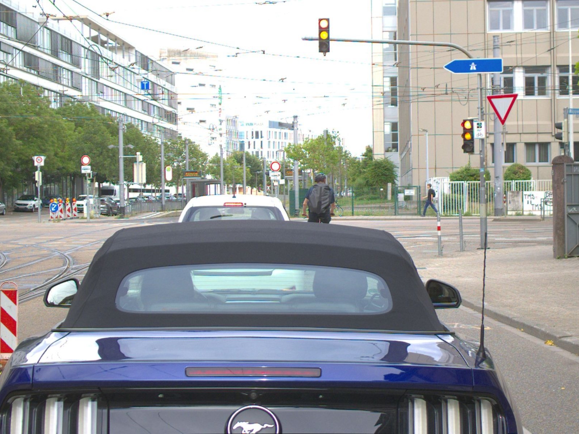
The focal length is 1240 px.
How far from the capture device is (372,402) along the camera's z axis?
3.60 metres

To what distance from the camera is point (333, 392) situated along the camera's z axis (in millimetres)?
3567

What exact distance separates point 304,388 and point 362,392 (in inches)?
6.7

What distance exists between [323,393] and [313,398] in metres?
0.10

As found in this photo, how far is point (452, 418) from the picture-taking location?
12.3 ft

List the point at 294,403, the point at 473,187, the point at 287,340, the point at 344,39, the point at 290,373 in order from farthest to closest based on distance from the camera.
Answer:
the point at 473,187, the point at 344,39, the point at 287,340, the point at 290,373, the point at 294,403

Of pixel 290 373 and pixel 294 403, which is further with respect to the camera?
pixel 290 373

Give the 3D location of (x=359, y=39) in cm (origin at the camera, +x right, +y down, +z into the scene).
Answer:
(168, -421, 2959)

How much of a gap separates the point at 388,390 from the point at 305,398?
0.27m

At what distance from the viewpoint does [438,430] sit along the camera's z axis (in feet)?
12.1

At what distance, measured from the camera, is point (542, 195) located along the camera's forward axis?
68.8 metres

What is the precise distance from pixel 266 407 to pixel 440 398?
52 centimetres

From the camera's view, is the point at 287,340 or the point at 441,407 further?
the point at 287,340

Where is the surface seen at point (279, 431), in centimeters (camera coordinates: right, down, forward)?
(-3, 63, 367)

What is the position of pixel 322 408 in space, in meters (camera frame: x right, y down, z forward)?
(0.09, 0.54, 3.51)

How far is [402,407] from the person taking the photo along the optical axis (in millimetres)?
3625

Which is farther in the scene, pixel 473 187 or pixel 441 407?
pixel 473 187

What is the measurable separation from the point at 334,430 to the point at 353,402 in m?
0.11

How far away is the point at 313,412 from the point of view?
360 cm

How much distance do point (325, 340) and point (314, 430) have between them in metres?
0.60

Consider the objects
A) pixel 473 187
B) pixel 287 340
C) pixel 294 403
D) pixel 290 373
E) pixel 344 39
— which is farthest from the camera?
pixel 473 187

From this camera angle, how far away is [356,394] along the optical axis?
3.59 m

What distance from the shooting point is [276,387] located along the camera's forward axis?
11.8ft
